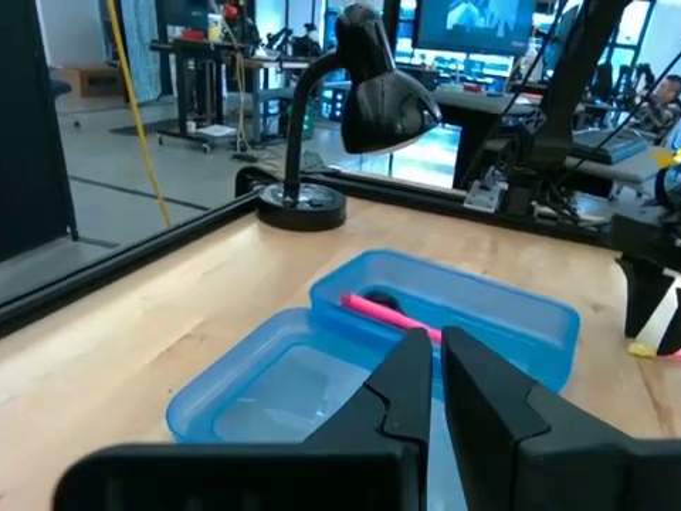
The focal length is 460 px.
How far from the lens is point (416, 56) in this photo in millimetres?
1207

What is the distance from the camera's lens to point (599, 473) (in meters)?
0.039

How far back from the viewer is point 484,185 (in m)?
0.825

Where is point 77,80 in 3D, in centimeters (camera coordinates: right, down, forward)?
(-279.1, -187.0, 519.9)

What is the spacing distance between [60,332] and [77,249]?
2414 mm

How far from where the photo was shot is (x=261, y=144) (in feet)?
16.642

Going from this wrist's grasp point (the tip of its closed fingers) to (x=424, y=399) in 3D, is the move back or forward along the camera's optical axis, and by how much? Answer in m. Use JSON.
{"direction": "back", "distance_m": 0.038}

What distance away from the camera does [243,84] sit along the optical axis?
474.0 cm

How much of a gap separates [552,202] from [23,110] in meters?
2.444

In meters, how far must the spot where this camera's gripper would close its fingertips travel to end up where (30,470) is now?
0.277

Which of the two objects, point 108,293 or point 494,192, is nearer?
point 108,293

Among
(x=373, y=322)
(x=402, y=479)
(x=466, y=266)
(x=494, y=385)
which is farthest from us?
(x=466, y=266)

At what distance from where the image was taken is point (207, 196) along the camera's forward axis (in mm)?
3460

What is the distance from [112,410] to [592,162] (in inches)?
41.05

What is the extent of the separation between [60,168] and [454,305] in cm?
263.2

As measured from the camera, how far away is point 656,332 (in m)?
0.458

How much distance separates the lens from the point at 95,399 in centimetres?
32.9

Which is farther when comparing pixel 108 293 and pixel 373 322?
pixel 108 293

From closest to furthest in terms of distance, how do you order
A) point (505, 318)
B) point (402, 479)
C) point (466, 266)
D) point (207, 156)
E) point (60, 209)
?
1. point (402, 479)
2. point (505, 318)
3. point (466, 266)
4. point (60, 209)
5. point (207, 156)

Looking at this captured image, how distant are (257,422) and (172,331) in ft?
0.461

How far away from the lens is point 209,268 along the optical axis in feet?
1.714

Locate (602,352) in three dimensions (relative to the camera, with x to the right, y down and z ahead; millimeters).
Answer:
(254, 95, 419)

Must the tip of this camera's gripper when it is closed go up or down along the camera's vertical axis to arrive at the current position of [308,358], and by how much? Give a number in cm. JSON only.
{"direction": "down", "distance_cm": 6.3}

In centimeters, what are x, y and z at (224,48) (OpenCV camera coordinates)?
(-106.9, -193.1, 443.0)

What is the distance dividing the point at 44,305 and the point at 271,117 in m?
5.037

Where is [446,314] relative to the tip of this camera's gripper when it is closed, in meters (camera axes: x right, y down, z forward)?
(0.089, 0.041, 0.360)

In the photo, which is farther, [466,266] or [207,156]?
[207,156]
